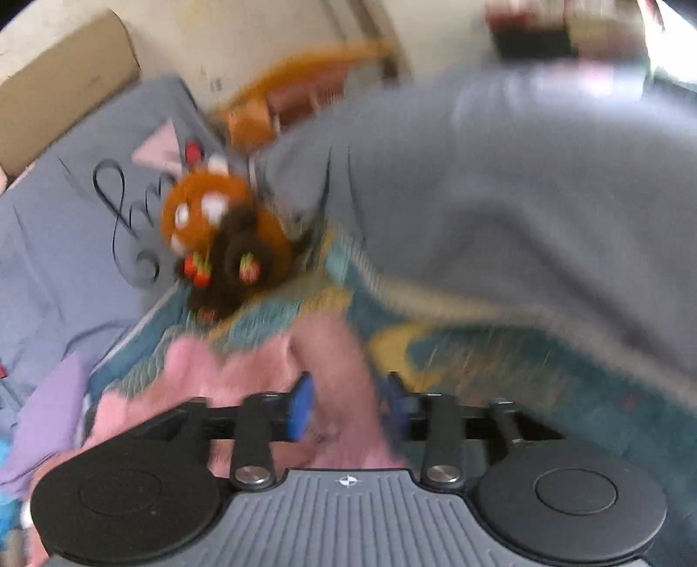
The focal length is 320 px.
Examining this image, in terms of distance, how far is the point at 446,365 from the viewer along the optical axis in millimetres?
234

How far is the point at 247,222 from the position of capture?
389 millimetres

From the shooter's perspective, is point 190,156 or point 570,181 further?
point 190,156

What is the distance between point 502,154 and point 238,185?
1.087 feet

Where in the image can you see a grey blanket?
(500, 196)

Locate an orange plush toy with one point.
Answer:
(217,227)

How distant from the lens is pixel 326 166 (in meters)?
0.37

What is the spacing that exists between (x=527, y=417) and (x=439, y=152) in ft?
0.74

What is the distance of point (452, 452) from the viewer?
0.06 m

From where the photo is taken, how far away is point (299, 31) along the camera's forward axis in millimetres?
605

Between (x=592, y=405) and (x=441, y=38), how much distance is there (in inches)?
28.82

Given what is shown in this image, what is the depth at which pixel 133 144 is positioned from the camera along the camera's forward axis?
42.6cm

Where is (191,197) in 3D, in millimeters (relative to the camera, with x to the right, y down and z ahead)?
(-218, -146, 397)

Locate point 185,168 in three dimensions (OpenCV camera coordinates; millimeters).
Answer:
(-283, -234, 478)

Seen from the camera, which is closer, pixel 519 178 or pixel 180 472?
pixel 180 472

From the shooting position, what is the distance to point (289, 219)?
16.23 inches

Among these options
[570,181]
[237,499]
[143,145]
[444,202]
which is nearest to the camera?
[237,499]

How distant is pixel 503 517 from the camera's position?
4.1cm

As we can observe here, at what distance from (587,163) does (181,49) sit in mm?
762
